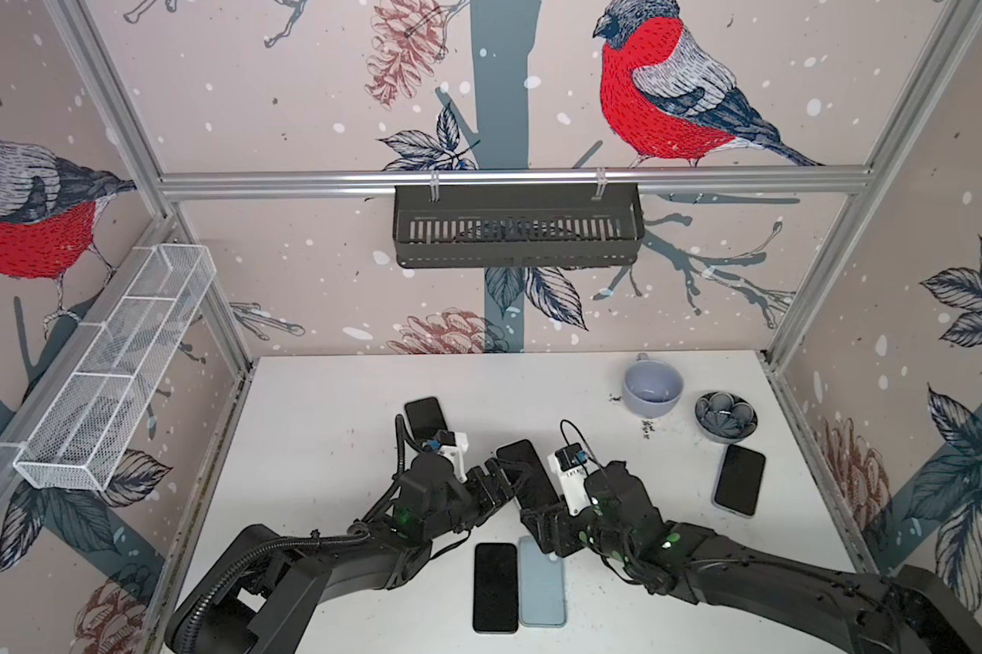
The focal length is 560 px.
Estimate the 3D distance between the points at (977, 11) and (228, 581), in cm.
116.9
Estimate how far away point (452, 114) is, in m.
0.917
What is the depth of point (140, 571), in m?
0.921
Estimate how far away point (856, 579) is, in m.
0.492
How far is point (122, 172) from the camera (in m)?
0.905
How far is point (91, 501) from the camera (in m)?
0.819
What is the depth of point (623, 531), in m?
0.657
